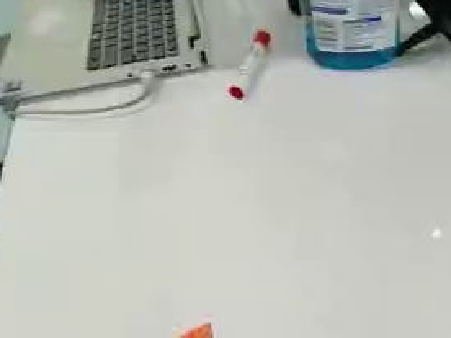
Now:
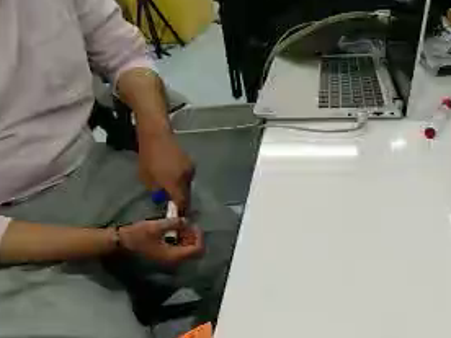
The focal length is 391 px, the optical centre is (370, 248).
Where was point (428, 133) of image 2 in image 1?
[235, 92]
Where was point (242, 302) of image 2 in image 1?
out of view
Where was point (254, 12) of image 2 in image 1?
out of view
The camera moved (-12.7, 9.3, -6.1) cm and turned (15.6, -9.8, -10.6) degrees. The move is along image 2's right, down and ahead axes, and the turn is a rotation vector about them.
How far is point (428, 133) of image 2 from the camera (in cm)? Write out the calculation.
Match in image 1: (235, 92)
Lens distortion: small
Corrected for the turn = (235, 92) rotated by (-15.6, 9.8, 10.6) degrees = (331, 195)
Disparity in x = 331 - 428 = -97 px
Pixels from centre = 331 - 370 = -39 px
Depth = (focal length × move right - pixels from centre × move ahead) / disparity = (391 × (-12.7) - (-39) × (-6.1)) / (-97) = (-4965.7 - 237.9) / (-97) = -5203.6 / (-97) = 53.6 cm
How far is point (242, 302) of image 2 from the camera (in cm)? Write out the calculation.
Match in image 1: out of view, so can't triangulate
Depth ≈ 29.2 cm
